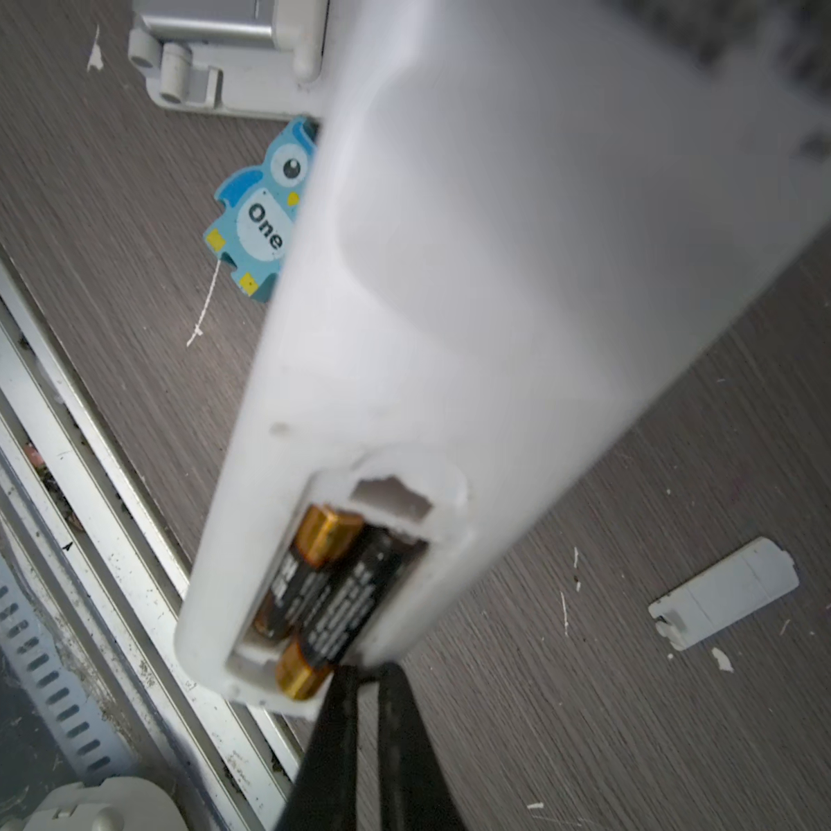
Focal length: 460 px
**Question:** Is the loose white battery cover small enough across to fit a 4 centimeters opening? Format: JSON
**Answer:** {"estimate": true}

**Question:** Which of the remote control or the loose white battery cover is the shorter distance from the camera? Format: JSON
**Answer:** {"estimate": "remote control"}

